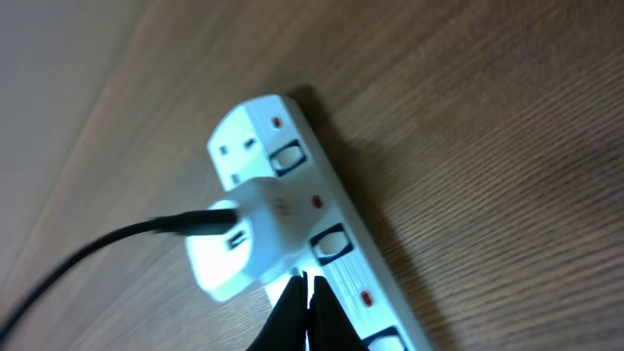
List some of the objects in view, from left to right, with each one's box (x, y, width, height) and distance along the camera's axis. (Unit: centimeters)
- black cable: [0, 210, 238, 140]; 14.0 cm
- white power strip: [187, 95, 245, 256]; 18.9 cm

